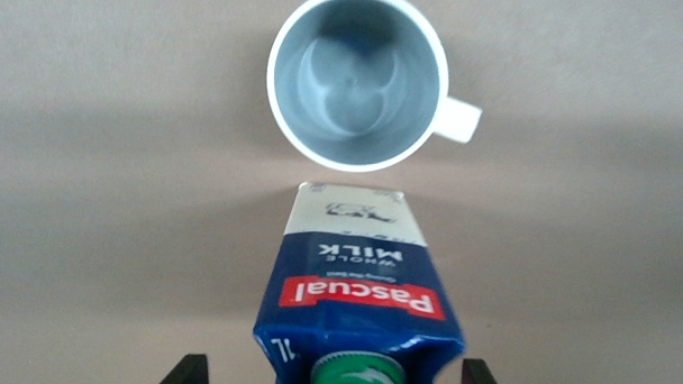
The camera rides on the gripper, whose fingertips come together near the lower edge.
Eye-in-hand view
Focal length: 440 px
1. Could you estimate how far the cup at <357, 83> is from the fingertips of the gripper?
19.5 centimetres.
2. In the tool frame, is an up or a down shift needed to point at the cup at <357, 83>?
Up.
